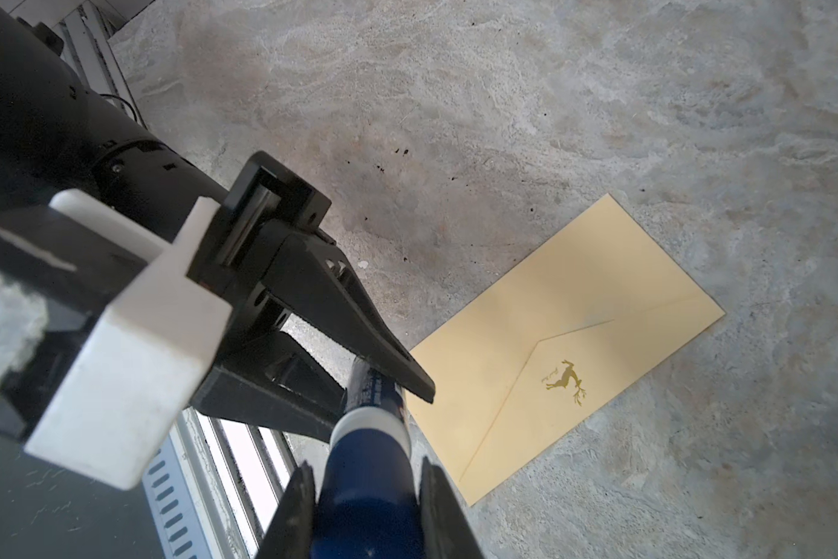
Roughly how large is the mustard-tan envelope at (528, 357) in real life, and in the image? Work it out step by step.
Real size ≈ 22.1 cm
Endpoints: (425, 436), (667, 253)
Size in the image = √((667 − 425)² + (436 − 253)²) = 303 px
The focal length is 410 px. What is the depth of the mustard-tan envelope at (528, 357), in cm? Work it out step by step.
Distance = focal length × real size / size in the image = 410 × 22.1 / 303 = 29.9 cm
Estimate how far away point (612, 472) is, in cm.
28.3
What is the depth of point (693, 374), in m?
0.28
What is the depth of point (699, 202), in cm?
30.4
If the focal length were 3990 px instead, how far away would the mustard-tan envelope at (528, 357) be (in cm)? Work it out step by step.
Distance = focal length × real size / size in the image = 3990 × 22.1 / 303 = 291.0 cm
